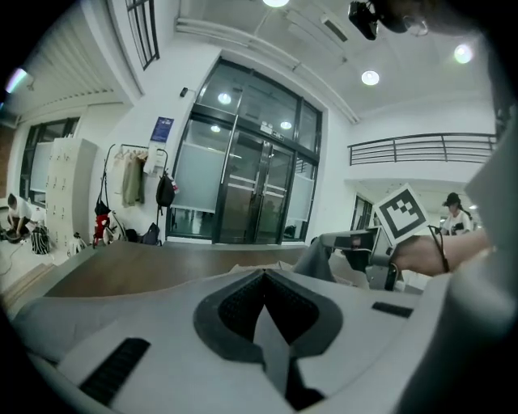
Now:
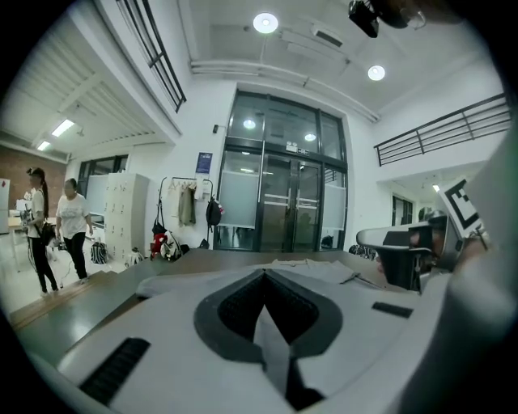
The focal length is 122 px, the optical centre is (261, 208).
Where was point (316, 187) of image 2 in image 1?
[285, 176]
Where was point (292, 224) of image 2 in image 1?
[257, 211]
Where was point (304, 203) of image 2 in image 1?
[271, 190]
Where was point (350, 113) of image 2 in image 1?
[332, 109]
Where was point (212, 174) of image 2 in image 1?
[169, 144]
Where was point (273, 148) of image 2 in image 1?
[246, 125]
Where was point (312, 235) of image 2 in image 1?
[276, 224]
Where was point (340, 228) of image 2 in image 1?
[304, 219]
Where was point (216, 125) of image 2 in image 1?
[185, 88]
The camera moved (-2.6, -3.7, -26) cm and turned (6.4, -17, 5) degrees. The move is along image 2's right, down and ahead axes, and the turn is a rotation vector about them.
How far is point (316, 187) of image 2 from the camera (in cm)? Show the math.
In image 1: (285, 176)
Lens distortion: small
Corrected for the turn = (285, 176) rotated by (-6.4, 17, -5) degrees = (322, 184)
Disparity in x = 322 - 316 = 6 px, too small to triangulate
Depth by eye ≈ 298.4 cm
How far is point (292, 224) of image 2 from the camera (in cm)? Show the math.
In image 1: (257, 211)
Lens distortion: small
Corrected for the turn = (257, 211) rotated by (-6.4, 17, -5) degrees = (295, 224)
Disparity in x = 295 - 292 = 3 px, too small to triangulate
Depth by eye ≈ 286.8 cm
